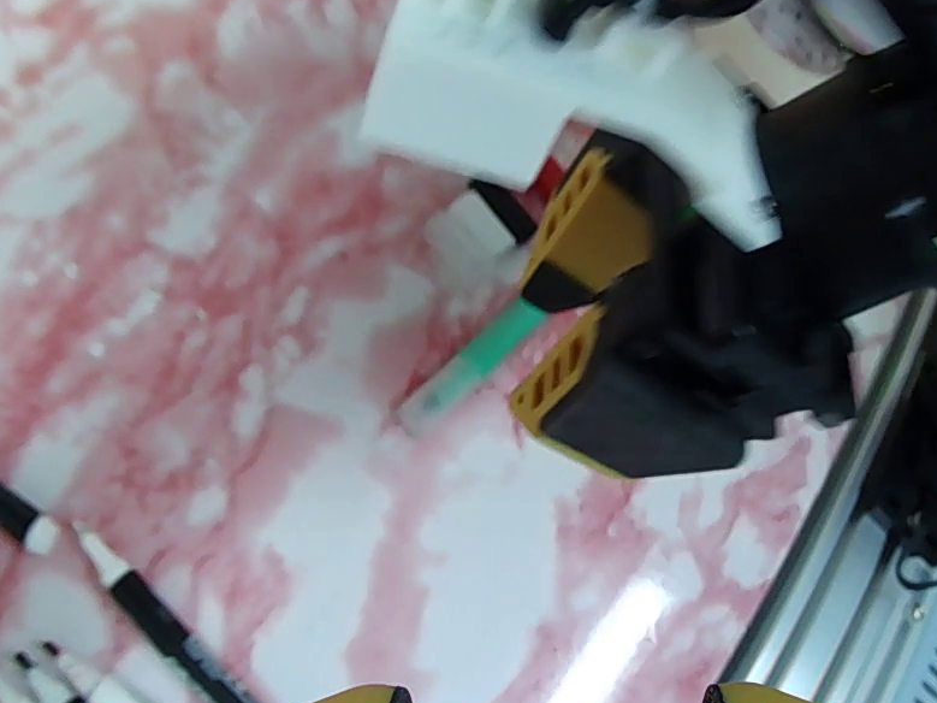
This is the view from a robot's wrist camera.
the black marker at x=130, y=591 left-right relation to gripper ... left
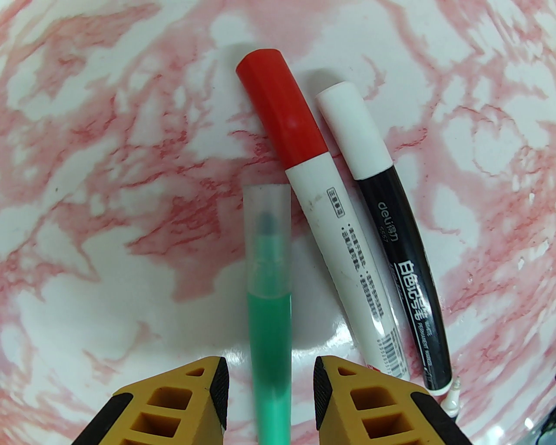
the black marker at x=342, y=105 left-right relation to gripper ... right
